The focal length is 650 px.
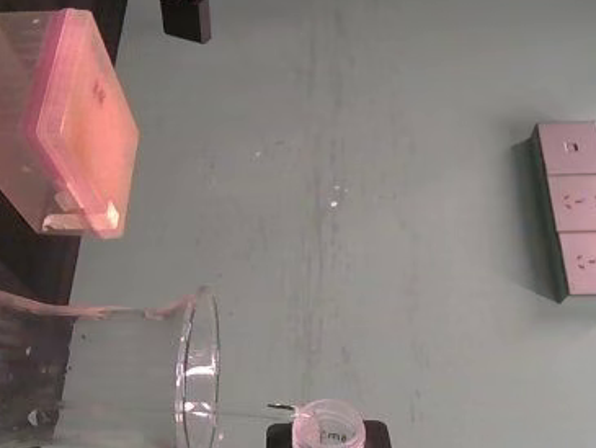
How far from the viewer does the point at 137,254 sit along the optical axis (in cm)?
85.5

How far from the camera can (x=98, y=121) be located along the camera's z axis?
0.36 m

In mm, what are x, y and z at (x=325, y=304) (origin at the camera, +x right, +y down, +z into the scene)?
(35, 102, 817)

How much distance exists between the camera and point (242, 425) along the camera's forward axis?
75.9 centimetres

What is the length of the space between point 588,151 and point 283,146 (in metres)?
0.42

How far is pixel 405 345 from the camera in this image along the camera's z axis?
0.79 metres

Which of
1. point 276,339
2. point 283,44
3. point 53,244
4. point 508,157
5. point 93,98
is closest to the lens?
point 93,98

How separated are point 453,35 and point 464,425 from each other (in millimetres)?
585

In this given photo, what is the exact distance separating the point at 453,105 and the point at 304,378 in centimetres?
45.1

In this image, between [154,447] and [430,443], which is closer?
[154,447]

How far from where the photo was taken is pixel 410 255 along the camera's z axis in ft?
2.77

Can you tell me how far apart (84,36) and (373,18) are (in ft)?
2.46

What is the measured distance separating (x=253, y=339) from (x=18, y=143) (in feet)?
1.73

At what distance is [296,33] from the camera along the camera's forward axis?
1000mm

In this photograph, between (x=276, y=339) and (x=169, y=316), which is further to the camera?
(x=276, y=339)

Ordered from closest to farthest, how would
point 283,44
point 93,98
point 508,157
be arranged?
1. point 93,98
2. point 508,157
3. point 283,44

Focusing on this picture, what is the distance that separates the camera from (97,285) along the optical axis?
83.9 centimetres

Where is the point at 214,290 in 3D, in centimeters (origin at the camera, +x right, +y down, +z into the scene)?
(-10.7, 8.5, 83.0)

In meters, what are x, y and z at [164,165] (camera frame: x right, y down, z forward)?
(-0.189, -0.082, 0.907)

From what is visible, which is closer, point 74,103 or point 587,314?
point 74,103

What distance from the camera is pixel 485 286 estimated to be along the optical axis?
2.700 ft

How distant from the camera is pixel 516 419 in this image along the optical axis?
753 mm

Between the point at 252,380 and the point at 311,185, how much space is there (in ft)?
0.90
